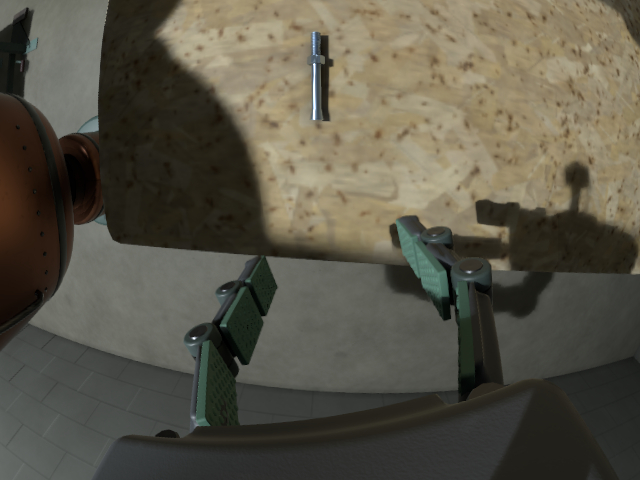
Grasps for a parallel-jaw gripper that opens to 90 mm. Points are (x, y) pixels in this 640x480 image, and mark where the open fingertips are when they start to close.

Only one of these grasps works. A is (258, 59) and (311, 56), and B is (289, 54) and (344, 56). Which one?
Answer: B

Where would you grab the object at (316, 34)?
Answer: [[299, 76], [334, 76]]

